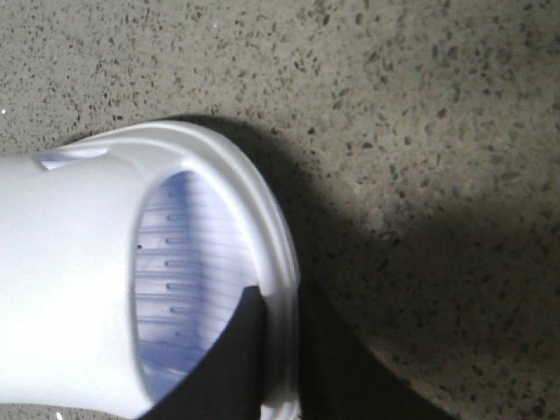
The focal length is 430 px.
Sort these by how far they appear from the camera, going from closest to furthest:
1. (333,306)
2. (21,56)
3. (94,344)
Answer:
(333,306) → (94,344) → (21,56)

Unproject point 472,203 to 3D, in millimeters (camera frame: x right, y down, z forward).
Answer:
(51, 1, 116)

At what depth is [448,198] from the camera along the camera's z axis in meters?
0.119

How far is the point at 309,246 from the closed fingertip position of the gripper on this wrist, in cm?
3.0

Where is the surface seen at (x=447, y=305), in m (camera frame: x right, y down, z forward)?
(0.046, 0.029, 0.121)

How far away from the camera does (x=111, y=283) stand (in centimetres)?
11.8

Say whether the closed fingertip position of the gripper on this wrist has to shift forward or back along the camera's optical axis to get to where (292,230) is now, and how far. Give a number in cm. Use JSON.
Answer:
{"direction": "forward", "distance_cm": 2.7}

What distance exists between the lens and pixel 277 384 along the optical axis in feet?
0.333

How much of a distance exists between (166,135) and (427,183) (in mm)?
81

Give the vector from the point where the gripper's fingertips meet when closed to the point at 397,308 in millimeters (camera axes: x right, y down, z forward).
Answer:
(33, 0, 10)

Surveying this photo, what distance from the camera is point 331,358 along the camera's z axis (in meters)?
0.082

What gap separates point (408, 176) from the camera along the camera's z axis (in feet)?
0.406

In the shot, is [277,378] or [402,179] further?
[402,179]

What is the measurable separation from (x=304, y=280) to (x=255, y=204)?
0.134 feet

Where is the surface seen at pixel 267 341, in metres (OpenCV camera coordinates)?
(-0.004, 0.033, 0.100)

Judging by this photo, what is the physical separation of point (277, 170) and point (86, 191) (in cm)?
6.0

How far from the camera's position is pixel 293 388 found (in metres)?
0.103

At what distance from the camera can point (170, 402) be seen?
0.066 meters

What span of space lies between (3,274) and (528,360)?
0.495 ft

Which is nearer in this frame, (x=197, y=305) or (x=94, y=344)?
(x=94, y=344)

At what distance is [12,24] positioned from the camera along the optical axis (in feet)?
0.712

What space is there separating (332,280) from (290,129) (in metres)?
0.051

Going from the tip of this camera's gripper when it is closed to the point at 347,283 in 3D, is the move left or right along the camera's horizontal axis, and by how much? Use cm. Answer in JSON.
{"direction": "right", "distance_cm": 2.0}

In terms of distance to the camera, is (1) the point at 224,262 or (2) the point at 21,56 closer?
(1) the point at 224,262

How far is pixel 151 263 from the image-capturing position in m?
0.150

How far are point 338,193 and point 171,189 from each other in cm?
5.4

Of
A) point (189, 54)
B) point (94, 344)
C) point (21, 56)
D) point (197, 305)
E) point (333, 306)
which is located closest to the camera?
point (333, 306)
